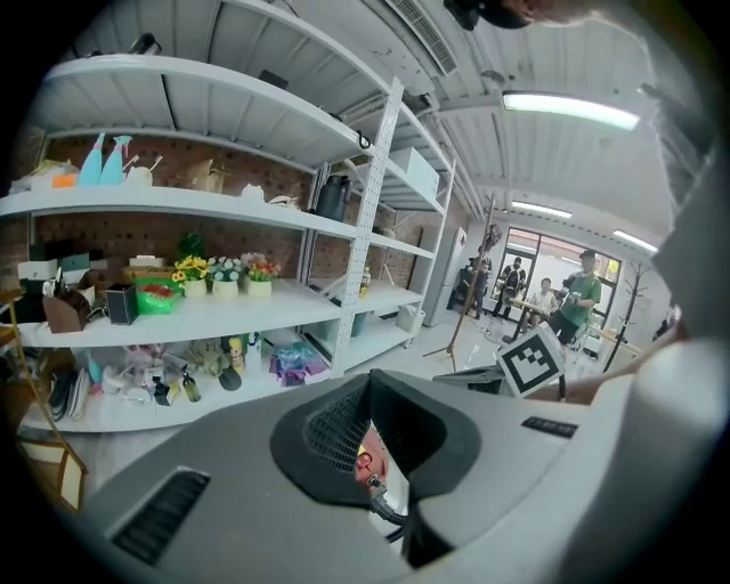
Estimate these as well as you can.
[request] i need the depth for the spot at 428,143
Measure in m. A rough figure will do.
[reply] 1.0
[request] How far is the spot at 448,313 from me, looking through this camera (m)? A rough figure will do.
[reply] 3.5
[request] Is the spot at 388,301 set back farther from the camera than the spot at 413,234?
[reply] No.
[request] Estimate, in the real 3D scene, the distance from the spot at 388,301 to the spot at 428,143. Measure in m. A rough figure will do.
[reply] 1.2
